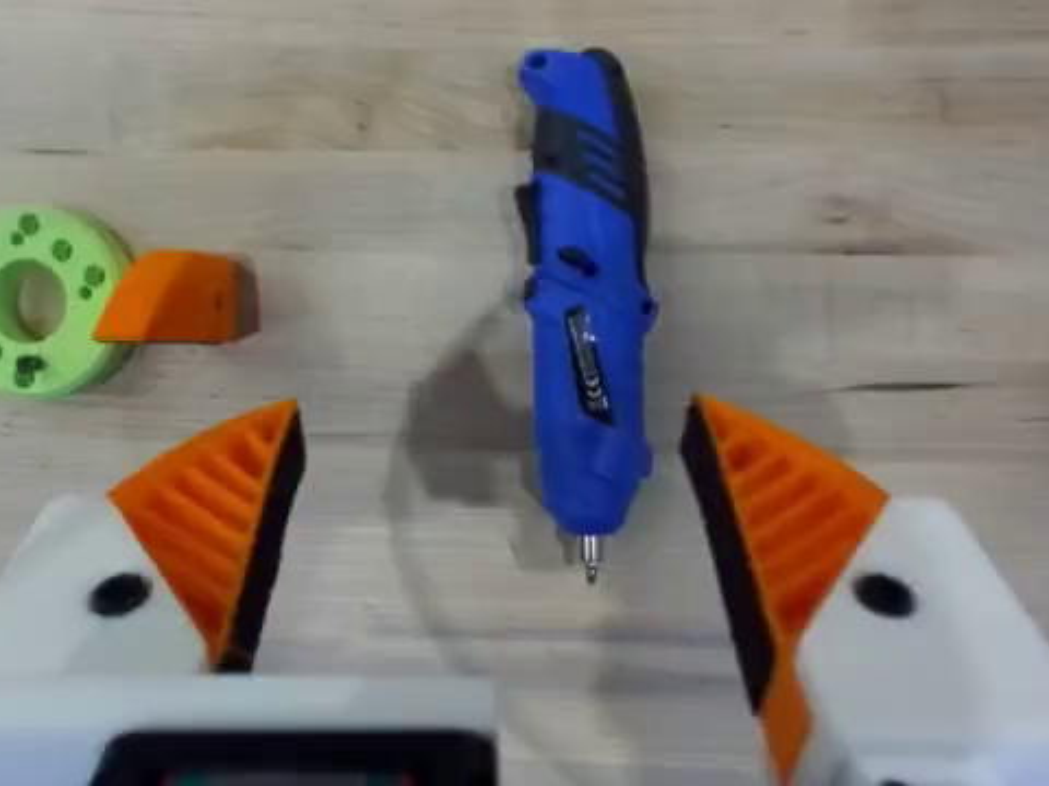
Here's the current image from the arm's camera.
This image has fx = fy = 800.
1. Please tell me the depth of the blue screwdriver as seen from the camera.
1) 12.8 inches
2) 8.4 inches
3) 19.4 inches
1
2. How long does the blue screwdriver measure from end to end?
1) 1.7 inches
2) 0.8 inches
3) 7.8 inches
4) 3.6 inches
3
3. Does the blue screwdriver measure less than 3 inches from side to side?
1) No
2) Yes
2
